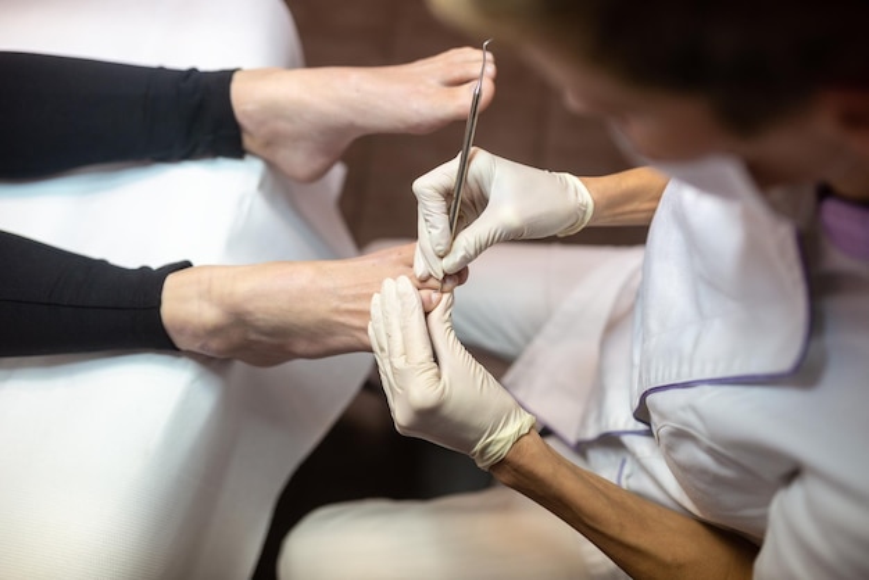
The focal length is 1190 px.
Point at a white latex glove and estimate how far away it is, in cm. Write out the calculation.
Location: (440, 383)
Endpoints: (375, 294), (501, 458)
Size in the image = sqrt((501 - 375)^2 + (458 - 294)^2) = 207 px
Real size ≈ 15.0 cm
Depth = focal length * real size / size in the image = 1190 * 15.0 / 207 = 86.2 cm
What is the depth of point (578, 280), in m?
1.075
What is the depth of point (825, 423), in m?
0.732
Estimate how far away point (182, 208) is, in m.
1.016
